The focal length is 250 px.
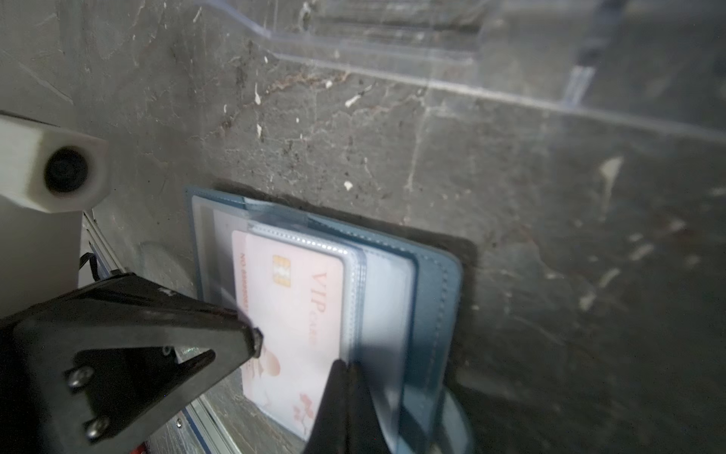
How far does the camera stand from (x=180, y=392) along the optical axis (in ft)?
0.374

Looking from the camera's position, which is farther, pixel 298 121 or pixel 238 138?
pixel 238 138

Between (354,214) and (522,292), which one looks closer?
(522,292)

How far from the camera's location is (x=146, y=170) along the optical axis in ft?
0.724

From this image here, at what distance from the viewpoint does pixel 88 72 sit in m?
0.286

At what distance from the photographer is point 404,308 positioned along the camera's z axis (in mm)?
76

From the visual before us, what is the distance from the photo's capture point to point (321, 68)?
0.089 m

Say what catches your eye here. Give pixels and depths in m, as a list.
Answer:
- holder [436,299]: 0.072 m

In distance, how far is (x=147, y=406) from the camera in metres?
0.112

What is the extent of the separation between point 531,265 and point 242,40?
5.31 inches

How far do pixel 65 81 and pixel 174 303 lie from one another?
54.9cm

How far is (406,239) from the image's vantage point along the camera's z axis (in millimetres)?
81

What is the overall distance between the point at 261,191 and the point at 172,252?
5.86 inches

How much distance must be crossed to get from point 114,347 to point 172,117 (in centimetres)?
13.5

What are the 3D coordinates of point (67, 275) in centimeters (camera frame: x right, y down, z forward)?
(-13.5, 2.1, 12.3)

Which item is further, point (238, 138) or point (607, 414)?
point (238, 138)

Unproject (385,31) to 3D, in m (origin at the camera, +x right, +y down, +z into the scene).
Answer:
(0.011, -0.053, 0.073)

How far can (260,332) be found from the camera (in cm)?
11.9
